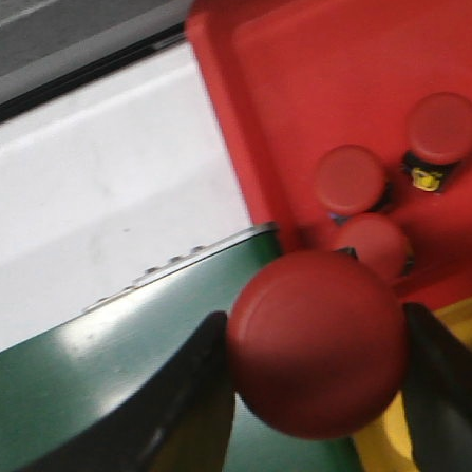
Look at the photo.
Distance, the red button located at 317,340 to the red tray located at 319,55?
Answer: About 29.9 cm
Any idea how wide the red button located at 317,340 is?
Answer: About 3.4 cm
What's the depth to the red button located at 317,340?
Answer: About 9.8 cm
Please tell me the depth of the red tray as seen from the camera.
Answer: About 36.7 cm
